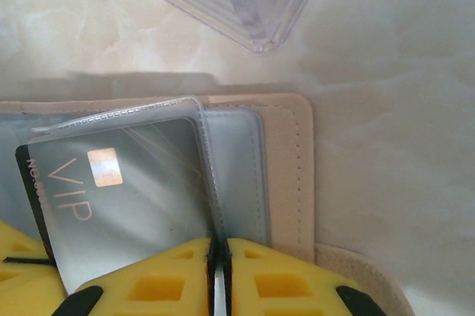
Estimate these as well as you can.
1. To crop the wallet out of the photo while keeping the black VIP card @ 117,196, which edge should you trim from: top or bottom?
top
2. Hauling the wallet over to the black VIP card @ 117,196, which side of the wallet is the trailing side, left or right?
right
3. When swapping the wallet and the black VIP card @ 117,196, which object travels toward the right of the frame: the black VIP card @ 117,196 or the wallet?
the black VIP card
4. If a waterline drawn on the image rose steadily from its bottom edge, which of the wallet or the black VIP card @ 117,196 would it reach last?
the wallet
